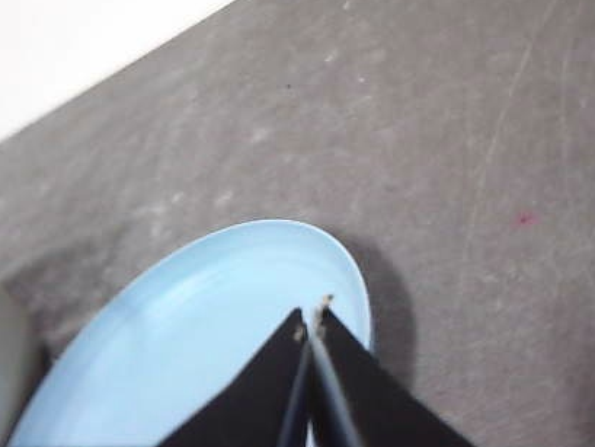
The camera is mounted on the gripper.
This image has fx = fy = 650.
Which one's nearer, pixel column 41, row 107 or pixel column 80, row 310? Answer in JSON. -> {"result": "pixel column 80, row 310"}
pixel column 125, row 207 vs pixel column 541, row 316, which is further away
Answer in JSON. -> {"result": "pixel column 125, row 207"}
For this image, determine the depth of pixel column 335, row 399. (in inches) Answer in JSON. -> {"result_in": 4}
distance camera pixel column 128, row 267
(in inches) Answer in JSON. -> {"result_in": 17}
Tell me the distance from the camera to pixel column 368, row 117. (in inches) Answer in JSON. -> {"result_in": 16}
How far apart are pixel column 41, row 107 and pixel column 541, row 316 in real space, point to point in inches? Answer in JSON. -> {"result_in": 30}
